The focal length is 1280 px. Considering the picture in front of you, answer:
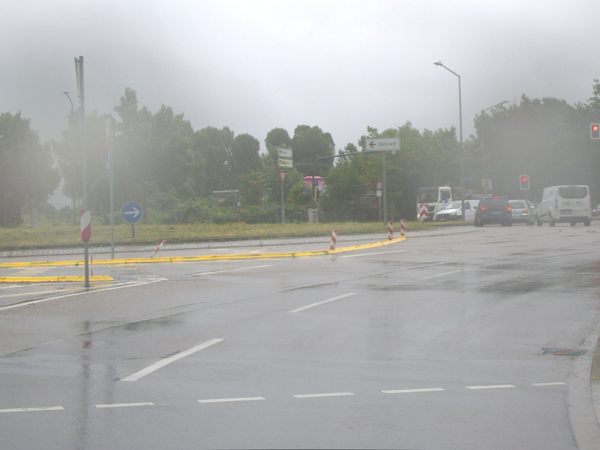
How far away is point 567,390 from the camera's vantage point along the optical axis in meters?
10.2

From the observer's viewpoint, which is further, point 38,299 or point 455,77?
point 455,77

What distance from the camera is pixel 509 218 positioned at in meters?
69.0

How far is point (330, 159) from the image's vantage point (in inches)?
1801

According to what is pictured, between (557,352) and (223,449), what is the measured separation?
5736mm

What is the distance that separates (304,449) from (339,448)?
22cm

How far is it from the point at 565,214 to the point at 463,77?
19199 mm

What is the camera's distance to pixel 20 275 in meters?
21.7

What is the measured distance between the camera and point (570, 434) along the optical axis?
8291mm

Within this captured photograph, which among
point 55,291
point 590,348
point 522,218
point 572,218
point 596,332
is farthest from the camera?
point 522,218

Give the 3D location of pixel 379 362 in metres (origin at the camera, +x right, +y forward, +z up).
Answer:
(2.83, 45.77, -4.85)

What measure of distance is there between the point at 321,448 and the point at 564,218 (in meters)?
56.5

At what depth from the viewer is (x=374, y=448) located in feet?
25.9

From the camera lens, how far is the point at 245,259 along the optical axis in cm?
2830

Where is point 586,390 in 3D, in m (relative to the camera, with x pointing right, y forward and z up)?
(2.24, 10.03, -1.29)

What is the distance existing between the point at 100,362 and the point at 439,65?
26.3 metres

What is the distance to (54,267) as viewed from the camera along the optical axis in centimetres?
2569

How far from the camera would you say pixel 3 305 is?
700 inches

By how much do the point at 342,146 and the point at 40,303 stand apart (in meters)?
28.4

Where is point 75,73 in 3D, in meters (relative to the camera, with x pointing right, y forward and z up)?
(-3.60, 20.60, 2.41)

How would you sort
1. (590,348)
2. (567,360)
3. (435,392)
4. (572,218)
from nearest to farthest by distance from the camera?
(435,392) < (567,360) < (590,348) < (572,218)

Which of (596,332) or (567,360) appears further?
(596,332)

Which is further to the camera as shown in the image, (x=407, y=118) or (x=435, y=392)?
(x=407, y=118)
